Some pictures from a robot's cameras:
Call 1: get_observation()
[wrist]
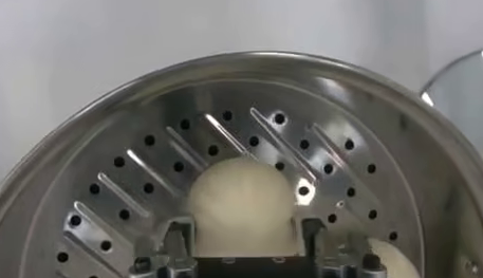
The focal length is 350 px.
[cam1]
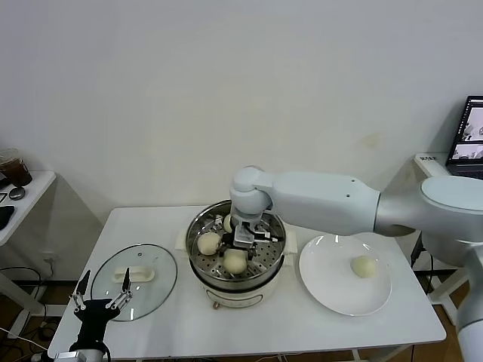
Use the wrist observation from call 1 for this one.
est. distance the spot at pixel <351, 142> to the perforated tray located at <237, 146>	8 centimeters
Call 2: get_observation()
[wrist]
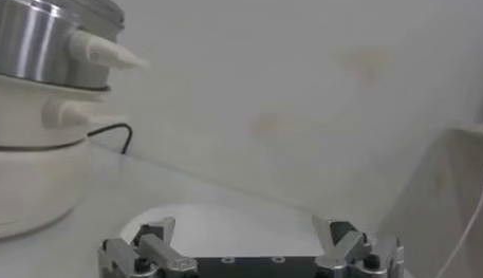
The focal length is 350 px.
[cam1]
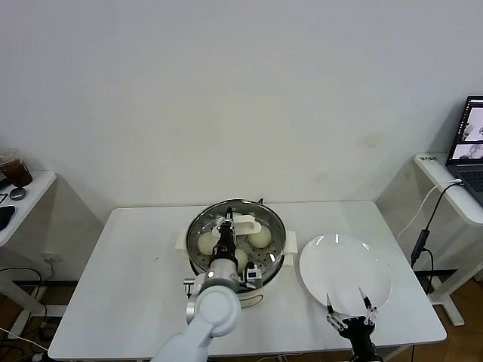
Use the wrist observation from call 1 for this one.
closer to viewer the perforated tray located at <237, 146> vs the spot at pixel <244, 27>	The perforated tray located at <237, 146>
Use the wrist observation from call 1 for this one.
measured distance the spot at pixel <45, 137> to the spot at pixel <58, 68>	24 centimeters
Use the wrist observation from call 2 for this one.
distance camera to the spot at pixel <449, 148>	75 centimeters
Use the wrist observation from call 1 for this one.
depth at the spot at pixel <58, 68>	34 centimeters
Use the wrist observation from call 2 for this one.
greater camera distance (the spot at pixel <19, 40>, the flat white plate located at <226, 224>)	The flat white plate located at <226, 224>
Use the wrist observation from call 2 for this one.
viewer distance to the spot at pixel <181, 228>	41 centimeters
